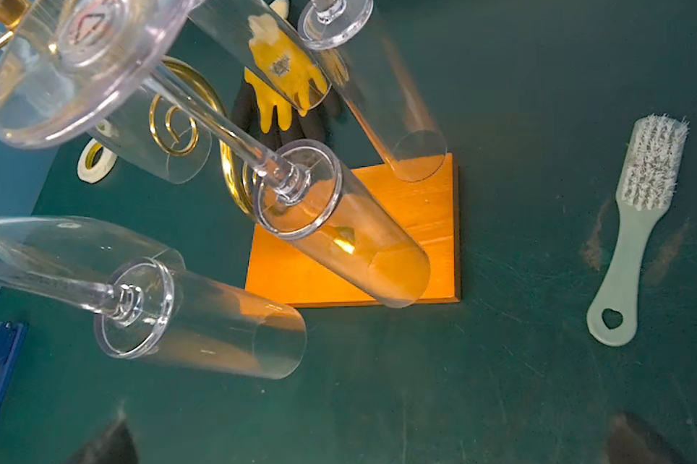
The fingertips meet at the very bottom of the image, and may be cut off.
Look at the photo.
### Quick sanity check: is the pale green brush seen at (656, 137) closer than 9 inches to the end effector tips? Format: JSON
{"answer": false}

